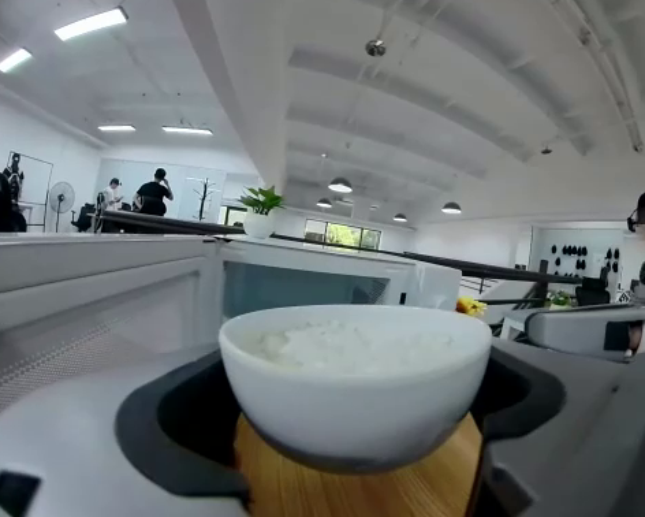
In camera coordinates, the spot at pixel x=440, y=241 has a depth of 19 ft.
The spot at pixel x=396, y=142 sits 13 ft from the camera.
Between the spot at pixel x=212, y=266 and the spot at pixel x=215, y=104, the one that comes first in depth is the spot at pixel x=212, y=266.
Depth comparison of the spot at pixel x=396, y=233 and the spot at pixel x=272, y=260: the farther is the spot at pixel x=396, y=233.
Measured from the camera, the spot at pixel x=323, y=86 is 9 ft away.
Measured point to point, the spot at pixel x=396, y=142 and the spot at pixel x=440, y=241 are 11 ft apart.
